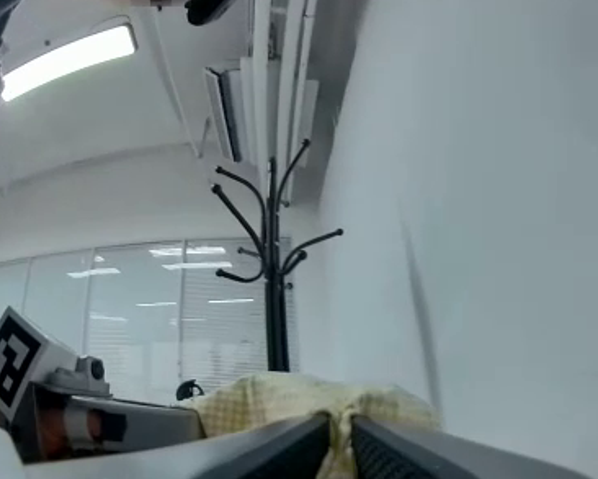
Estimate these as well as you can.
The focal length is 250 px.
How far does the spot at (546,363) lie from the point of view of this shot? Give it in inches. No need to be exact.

8in

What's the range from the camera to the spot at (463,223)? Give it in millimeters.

450mm

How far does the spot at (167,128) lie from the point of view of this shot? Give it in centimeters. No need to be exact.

261cm

